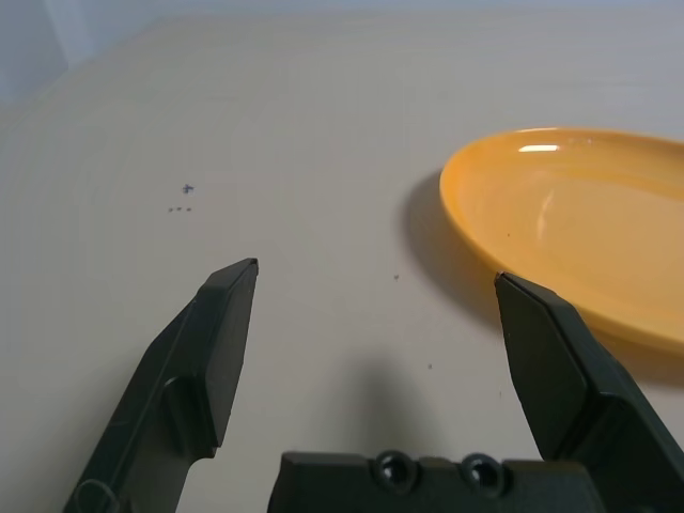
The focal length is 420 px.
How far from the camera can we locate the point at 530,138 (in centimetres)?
28.8

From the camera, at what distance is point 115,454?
64 mm

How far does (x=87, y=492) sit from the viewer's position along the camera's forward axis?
0.196ft
